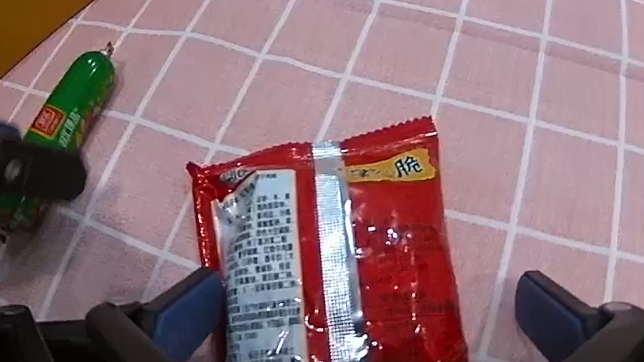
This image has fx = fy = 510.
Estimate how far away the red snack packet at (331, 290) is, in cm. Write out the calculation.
Actual size ≈ 6.0 cm
Endpoints: (226, 309), (451, 269)
Apparent size = sqrt((451 - 226)^2 + (309 - 269)^2) = 229 px
Distance = focal length * actual size / apparent size = 510 * 6.0 / 229 = 13.4 cm
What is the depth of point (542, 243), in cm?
16.3
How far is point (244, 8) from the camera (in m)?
0.218
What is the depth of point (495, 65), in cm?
19.8
